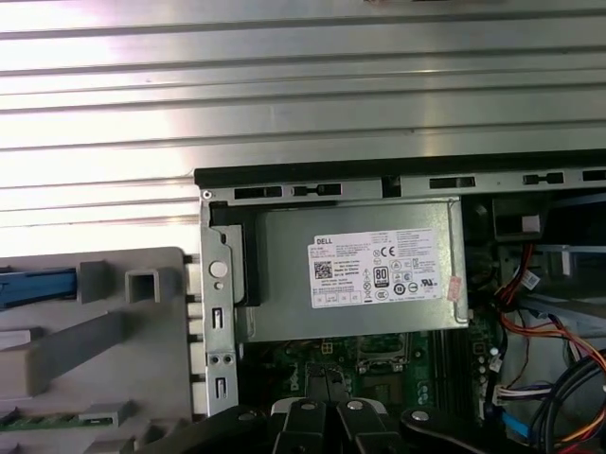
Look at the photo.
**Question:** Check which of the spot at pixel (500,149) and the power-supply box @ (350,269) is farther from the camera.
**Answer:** The spot at pixel (500,149).

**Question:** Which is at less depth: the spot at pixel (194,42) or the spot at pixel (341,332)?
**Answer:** The spot at pixel (341,332).

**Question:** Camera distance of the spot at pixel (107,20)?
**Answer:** 38.0 cm.

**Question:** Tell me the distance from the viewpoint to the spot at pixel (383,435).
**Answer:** 9.2 cm.

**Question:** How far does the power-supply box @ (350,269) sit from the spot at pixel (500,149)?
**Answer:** 26.5 cm.

